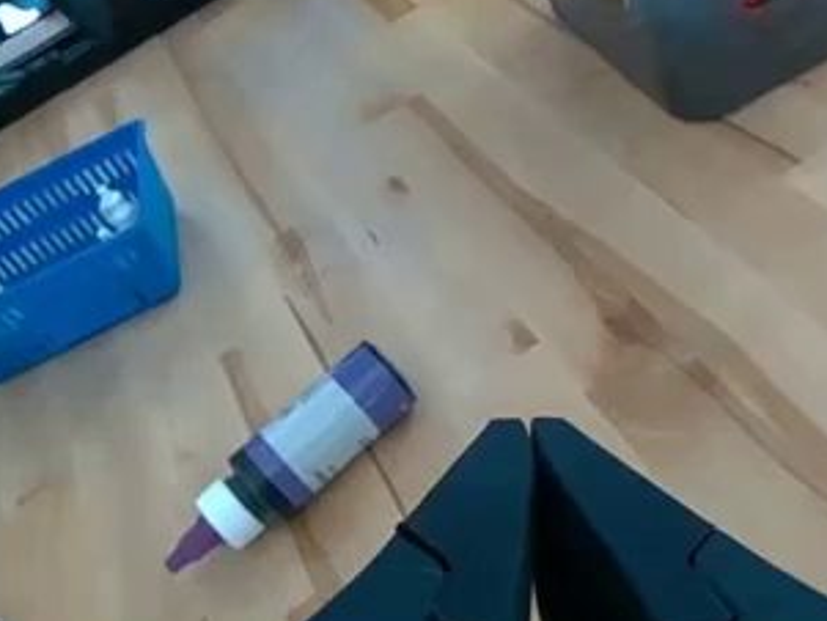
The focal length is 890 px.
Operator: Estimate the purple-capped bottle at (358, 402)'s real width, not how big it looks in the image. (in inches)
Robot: About 1.4 in across.
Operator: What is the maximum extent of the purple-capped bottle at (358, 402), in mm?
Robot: around 120 mm
